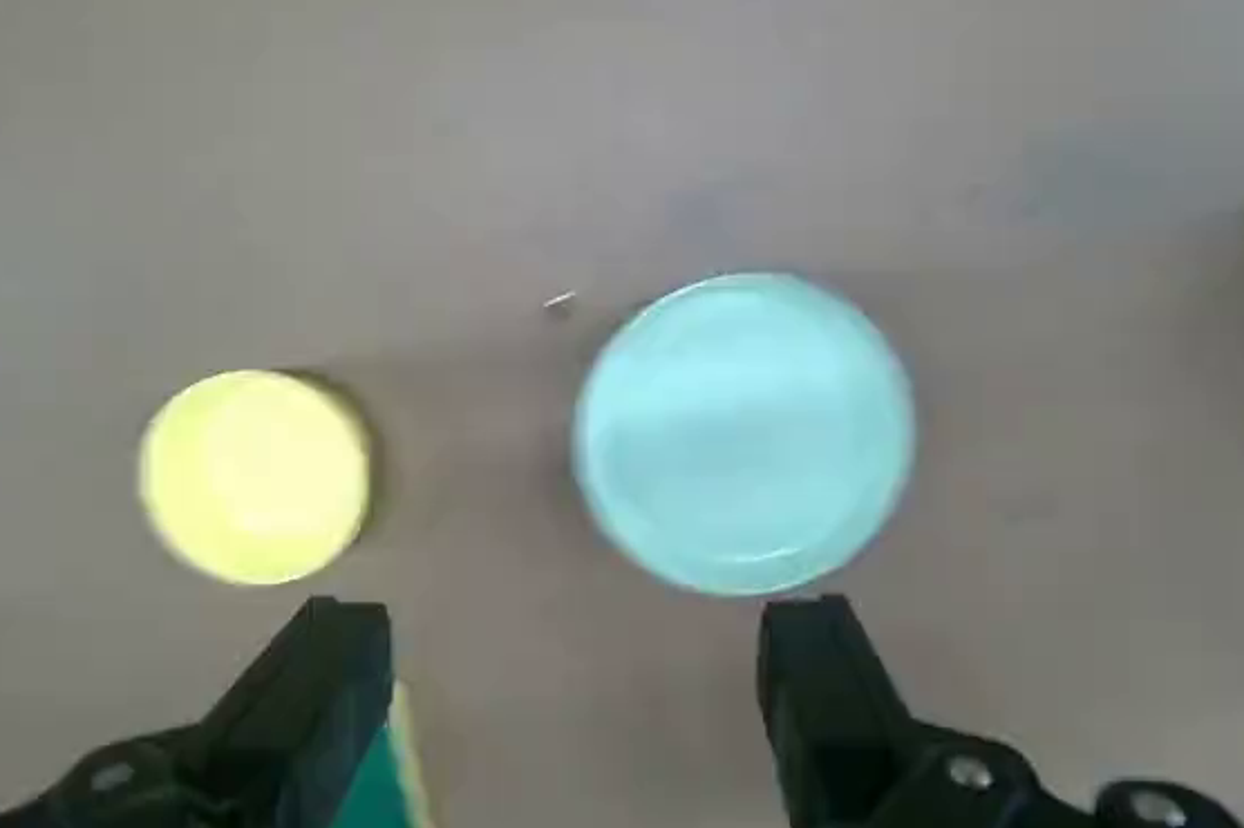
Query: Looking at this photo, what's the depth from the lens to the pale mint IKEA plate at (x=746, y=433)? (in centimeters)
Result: About 49.8 centimeters.
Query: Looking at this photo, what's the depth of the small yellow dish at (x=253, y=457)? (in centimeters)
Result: About 49.6 centimeters.
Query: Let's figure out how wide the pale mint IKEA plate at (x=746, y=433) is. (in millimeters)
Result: About 190 millimeters.
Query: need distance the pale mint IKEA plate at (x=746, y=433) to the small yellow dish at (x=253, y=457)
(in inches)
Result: About 11.1 inches.
